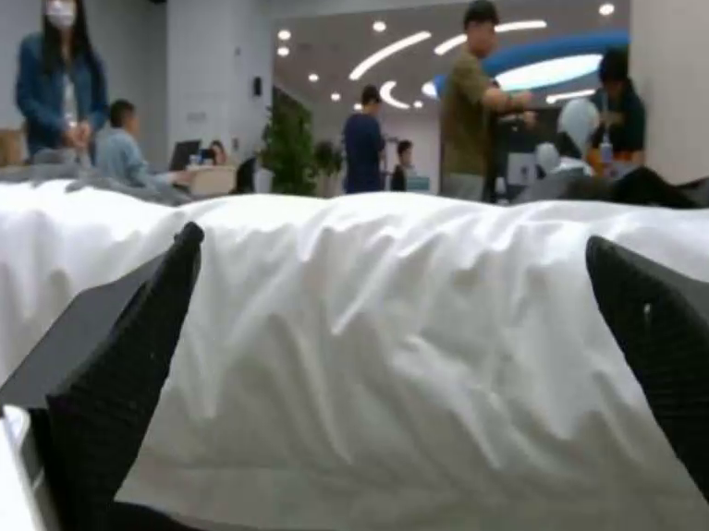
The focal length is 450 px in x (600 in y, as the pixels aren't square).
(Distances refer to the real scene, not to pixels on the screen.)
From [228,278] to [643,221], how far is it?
0.328 m

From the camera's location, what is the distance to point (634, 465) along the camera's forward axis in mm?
276

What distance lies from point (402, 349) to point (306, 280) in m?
0.086

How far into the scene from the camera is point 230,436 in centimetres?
36.7

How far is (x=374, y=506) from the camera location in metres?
0.342

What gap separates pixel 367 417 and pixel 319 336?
5.9 centimetres

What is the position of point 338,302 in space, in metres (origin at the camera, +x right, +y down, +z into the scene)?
(-0.012, 0.021, 0.349)

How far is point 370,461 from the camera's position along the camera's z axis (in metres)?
0.337

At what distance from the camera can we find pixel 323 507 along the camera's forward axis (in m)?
0.356

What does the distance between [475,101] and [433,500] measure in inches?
83.27

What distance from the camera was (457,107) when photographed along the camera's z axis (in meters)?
2.322

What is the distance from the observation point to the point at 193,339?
14.80 inches

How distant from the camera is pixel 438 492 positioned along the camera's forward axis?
323 mm

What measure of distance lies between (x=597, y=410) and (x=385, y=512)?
161 millimetres

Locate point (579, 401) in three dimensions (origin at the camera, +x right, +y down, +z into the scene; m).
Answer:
(0.147, 0.067, 0.288)

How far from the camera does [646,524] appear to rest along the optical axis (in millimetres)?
281

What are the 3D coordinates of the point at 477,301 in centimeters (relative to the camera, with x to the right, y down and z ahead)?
(9.0, 2.0, 32.6)

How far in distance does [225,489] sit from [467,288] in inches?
9.35
